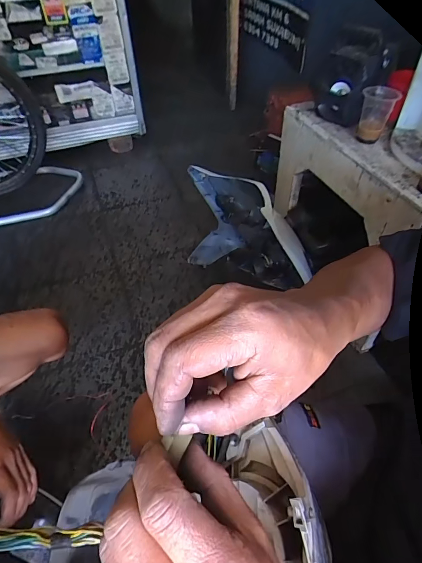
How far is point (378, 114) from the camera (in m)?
0.670
